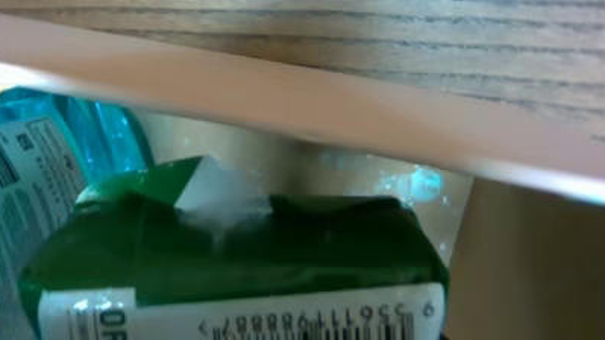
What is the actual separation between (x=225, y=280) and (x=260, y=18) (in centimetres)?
11.2

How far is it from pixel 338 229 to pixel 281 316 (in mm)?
17

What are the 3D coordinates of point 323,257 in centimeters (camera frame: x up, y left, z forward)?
(-1.2, -0.3, 6.8)

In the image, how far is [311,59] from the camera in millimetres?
159

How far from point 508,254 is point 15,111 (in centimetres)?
13.3

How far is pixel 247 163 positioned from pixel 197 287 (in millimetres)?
106

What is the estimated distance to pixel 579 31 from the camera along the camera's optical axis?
15.4 centimetres

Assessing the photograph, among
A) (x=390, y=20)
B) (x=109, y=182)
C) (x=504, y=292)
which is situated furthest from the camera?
(x=390, y=20)

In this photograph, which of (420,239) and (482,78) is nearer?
(420,239)

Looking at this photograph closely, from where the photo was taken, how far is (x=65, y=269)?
6.2 centimetres

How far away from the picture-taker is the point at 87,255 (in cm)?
6.5

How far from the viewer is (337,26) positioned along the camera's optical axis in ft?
0.512

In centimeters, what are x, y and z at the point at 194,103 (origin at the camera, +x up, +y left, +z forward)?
(0.9, 1.4, 6.3)

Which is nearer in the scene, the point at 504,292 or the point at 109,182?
the point at 109,182

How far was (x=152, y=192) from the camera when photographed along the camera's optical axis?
80 millimetres

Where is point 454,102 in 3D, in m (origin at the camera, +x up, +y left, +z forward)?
(0.018, -0.039, 0.134)

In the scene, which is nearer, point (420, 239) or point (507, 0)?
point (420, 239)

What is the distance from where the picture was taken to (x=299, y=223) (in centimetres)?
7.6

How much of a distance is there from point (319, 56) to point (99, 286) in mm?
115

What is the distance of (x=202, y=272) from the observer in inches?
2.51

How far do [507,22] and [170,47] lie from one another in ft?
0.335

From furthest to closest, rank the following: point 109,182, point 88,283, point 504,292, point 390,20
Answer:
point 390,20 → point 504,292 → point 109,182 → point 88,283

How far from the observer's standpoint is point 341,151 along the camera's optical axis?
0.163m
